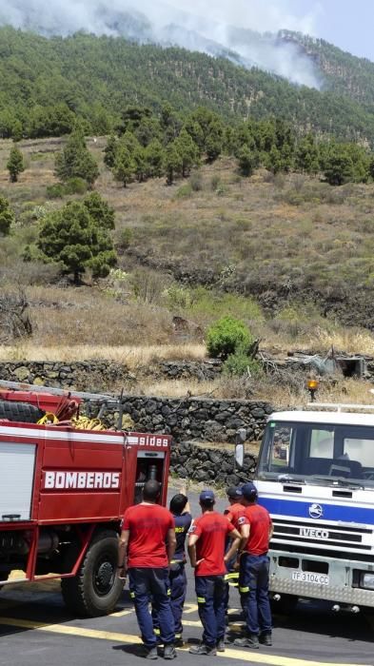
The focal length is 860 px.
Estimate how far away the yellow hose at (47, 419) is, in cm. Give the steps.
Endpoints: (36, 422), (58, 421)
True size ≈ 26.2 cm
Size in pixels = √((58 − 36)² + (422 − 421)²) = 22 px
Distance from the camera = focal length × true size / size in pixels = 860 × 26.2 / 22 = 1024.2 cm
